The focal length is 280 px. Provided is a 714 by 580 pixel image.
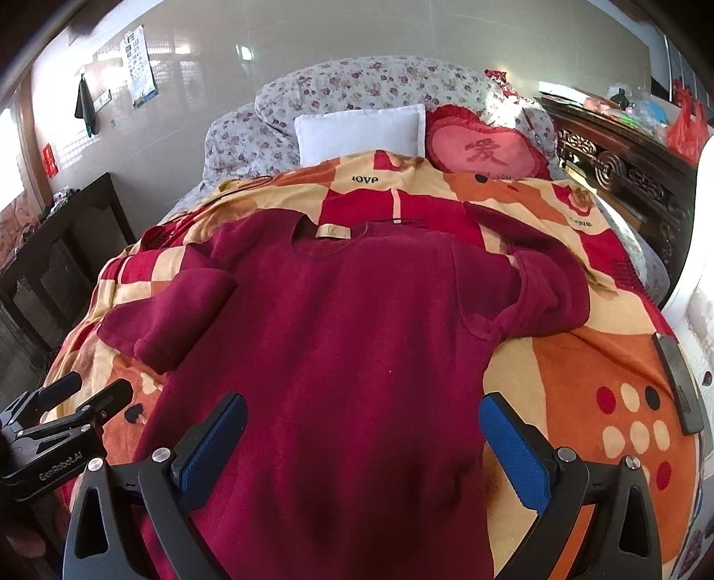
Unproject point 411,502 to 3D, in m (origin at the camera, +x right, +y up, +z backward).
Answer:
(0.032, -0.122, -0.124)

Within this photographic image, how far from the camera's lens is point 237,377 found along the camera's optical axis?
191mm

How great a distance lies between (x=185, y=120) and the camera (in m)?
1.071

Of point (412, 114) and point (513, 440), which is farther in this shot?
point (412, 114)

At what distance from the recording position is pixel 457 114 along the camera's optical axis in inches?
31.70

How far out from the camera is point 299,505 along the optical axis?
0.124 metres

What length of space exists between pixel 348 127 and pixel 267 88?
0.395m

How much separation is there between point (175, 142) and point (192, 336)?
1.542 m

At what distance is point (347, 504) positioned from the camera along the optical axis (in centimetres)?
12.5

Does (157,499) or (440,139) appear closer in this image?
(157,499)

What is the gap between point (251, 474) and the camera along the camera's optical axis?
0.454 ft

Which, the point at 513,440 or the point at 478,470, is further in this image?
the point at 478,470

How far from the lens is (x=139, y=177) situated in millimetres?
1215

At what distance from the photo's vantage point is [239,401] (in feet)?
0.309

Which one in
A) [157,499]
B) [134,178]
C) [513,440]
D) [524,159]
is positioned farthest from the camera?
[134,178]

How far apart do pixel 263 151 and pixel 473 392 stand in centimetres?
103.7

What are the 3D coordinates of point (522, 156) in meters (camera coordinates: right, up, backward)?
(0.533, 0.443, -0.708)

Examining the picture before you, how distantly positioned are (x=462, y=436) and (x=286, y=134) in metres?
1.042

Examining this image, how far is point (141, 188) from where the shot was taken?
1.263 meters

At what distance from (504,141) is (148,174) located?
1.813 m

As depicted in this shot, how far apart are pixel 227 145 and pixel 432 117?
0.769 m

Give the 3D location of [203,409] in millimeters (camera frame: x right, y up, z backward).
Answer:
(-115, -88, -171)

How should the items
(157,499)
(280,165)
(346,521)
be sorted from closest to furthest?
(157,499)
(346,521)
(280,165)
